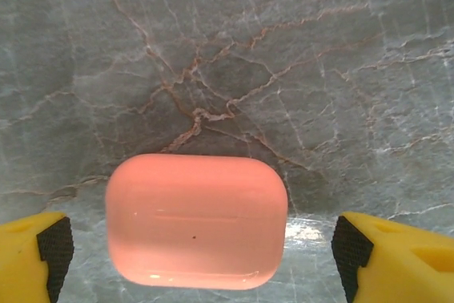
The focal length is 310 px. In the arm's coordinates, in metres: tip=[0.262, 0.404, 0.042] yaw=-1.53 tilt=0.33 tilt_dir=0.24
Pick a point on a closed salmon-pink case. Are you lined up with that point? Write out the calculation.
Closed salmon-pink case: at (196, 221)
Where the gripper would land: (203, 216)
Offset right in the image ≈ -0.002 m
Offset up in the image ≈ -0.002 m
Image right, in the arm's axes = (cos(yaw), sin(yaw)) = (cos(-1.53), sin(-1.53)) = (0.041, -0.999)
Image up, in the arm's axes = (-sin(yaw), cos(yaw)) = (0.999, 0.041)
Move = offset right * image right + offset up * image up = -0.002 * (0.041, -0.999) + (-0.002) * (0.999, 0.041) = (-0.002, 0.002) m
Target = tip + move = (0.262, 0.404) + (-0.002, 0.002) = (0.260, 0.406) m
Distance to move = sqrt((-0.002)^2 + 0.002^2) = 0.003 m
Lined up (within 0.02 m)? 0.003 < 0.02, so yes
